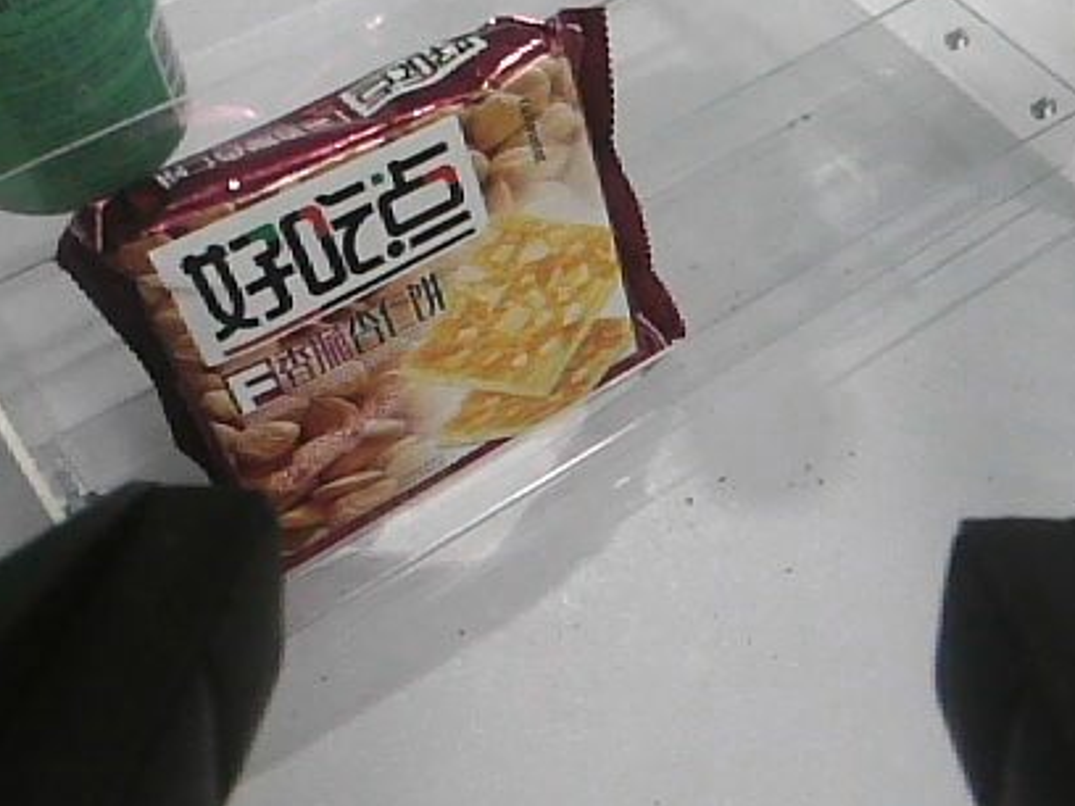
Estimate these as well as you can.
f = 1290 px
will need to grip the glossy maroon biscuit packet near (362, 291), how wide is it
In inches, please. I'd say 5.3 in.
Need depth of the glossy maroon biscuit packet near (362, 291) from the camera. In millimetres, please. The glossy maroon biscuit packet near (362, 291) sits about 327 mm away.
